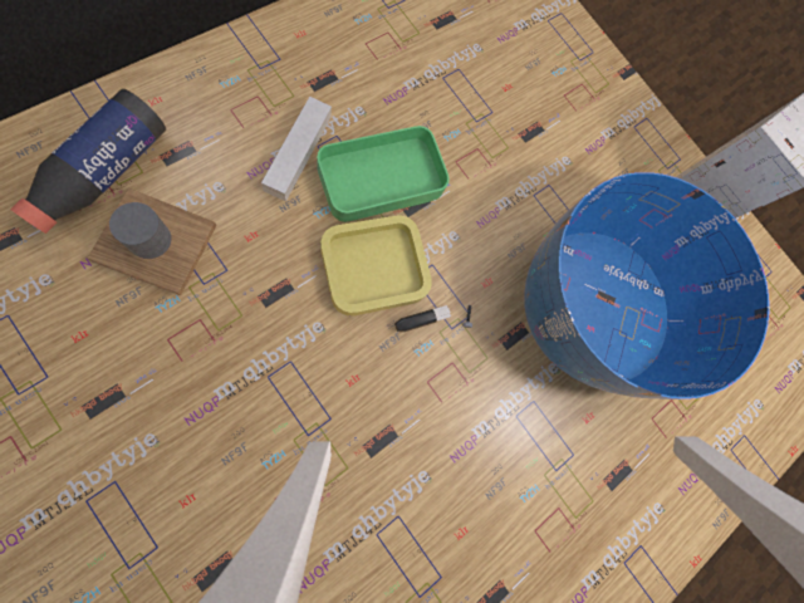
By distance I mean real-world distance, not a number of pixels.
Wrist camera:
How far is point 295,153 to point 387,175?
about 9.5cm
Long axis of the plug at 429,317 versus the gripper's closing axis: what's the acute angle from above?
about 18 deg
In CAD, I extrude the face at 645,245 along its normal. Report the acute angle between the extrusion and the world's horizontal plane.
about 19 deg
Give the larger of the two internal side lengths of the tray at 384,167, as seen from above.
about 12.0cm
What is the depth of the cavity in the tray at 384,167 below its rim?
about 2.1cm
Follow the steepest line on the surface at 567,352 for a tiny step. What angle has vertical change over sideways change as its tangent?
about 85 deg
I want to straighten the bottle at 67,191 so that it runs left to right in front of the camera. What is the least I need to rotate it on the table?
about 56 deg
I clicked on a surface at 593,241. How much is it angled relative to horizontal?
about 0 deg
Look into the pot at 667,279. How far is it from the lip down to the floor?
about 10.3cm
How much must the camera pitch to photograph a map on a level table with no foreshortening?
about 17 deg
